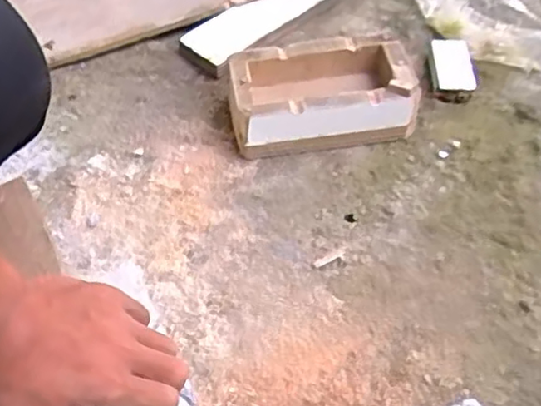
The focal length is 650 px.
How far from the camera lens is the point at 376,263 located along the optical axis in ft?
1.856

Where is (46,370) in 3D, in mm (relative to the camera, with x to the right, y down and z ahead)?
(-126, 94, 351)

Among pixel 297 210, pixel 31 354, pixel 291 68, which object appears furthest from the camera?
pixel 291 68

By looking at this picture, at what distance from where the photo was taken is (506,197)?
62.4cm

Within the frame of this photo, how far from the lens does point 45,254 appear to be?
1.397ft

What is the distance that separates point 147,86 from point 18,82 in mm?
384

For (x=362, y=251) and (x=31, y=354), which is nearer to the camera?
(x=31, y=354)

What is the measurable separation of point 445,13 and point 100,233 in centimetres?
46.9

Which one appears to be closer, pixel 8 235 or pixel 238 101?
pixel 8 235

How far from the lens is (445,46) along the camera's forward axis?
0.736 metres

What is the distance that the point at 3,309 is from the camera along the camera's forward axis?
0.350 m

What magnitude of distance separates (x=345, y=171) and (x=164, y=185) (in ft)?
0.558

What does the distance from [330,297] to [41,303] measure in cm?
25.2

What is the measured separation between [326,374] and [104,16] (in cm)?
48.2

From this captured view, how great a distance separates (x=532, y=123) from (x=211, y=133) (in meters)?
0.313

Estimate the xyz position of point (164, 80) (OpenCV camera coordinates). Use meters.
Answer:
(-0.117, -0.135, 0.717)

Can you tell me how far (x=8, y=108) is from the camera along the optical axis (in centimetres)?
32.2

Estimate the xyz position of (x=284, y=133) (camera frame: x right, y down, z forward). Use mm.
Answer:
(12, -64, 614)

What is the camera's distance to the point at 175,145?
64.6 cm

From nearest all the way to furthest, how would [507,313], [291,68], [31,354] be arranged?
[31,354] < [507,313] < [291,68]

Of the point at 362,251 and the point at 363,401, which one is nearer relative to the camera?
the point at 363,401

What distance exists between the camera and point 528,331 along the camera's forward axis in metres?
0.540

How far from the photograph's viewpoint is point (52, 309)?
1.214 ft
